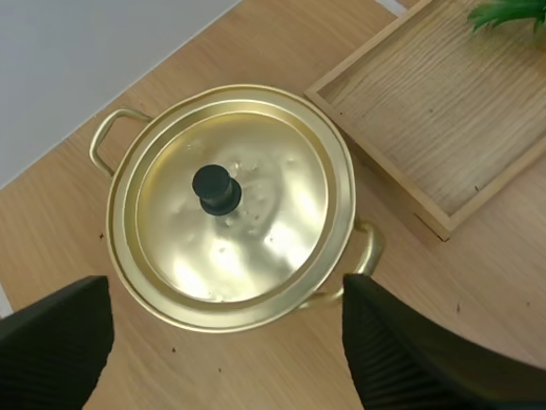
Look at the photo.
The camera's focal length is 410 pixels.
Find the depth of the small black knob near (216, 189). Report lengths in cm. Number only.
24.1
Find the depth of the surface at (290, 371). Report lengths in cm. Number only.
29.3
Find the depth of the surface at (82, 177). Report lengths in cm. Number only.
38.2
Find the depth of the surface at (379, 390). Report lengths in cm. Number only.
8.9
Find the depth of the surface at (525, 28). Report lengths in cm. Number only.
33.3
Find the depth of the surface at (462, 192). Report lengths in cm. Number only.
30.1
